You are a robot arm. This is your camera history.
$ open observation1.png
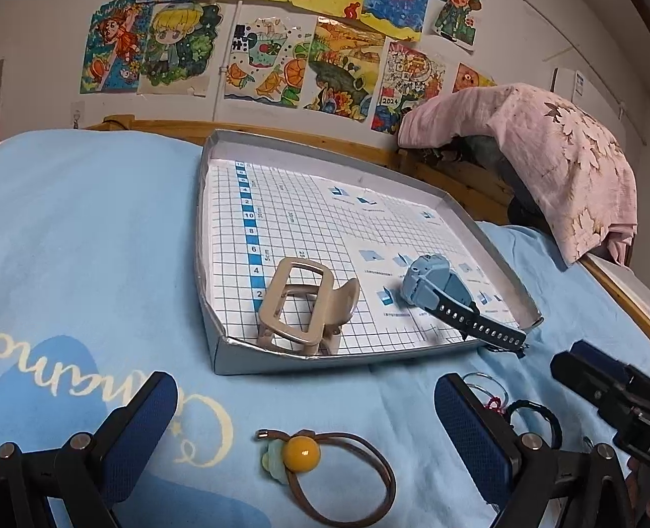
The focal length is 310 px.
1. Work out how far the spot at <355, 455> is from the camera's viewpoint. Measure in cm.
14.2 cm
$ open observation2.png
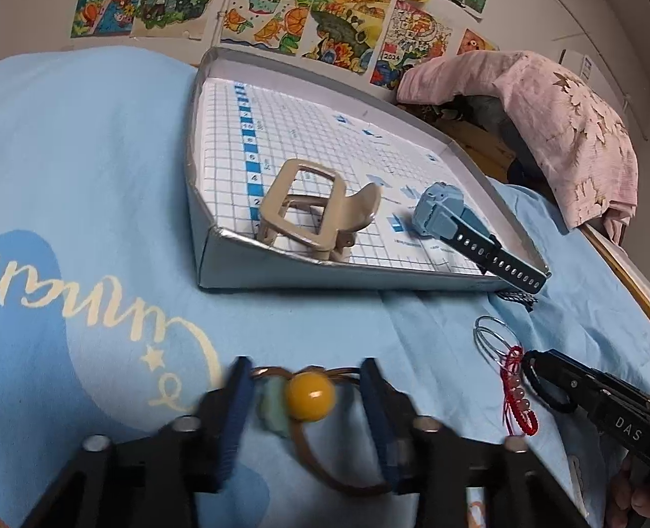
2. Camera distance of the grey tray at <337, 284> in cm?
15.1 cm
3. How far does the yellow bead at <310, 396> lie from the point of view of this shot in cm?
9.8 cm
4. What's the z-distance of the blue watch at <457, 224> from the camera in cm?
19.8 cm
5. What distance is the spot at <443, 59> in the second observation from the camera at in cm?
82.1 cm
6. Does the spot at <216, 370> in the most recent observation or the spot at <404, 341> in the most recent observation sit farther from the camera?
the spot at <404, 341> in the most recent observation
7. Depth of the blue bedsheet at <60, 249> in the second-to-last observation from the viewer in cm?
13.7 cm
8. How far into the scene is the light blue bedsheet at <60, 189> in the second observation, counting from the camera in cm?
10.2 cm
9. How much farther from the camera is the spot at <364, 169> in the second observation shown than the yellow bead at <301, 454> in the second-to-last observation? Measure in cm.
13.4 cm
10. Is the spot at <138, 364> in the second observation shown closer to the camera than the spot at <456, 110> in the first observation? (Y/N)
Y
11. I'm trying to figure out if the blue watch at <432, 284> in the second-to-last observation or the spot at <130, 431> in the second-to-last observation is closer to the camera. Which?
the spot at <130, 431> in the second-to-last observation
